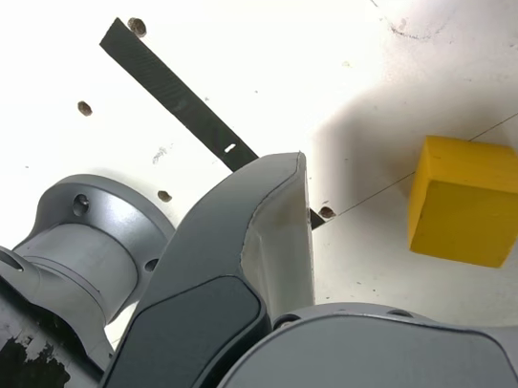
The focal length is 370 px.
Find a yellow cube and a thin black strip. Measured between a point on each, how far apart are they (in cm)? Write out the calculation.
Yellow cube: at (472, 195), depth ~ 14.4 cm
Thin black strip: at (124, 47), depth ~ 18.4 cm
Offset across the image ~ 17.1 cm
Depth offset = 18.4 - 14.4 = 4.0 cm
Distance = sqrt(offset across the image**2 + depth offset**2) = sqrt(17.1**2 + 4.0**2) = 17.6 cm
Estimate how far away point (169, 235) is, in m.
0.245
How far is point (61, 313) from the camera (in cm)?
19.4
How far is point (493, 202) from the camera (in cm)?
14.3
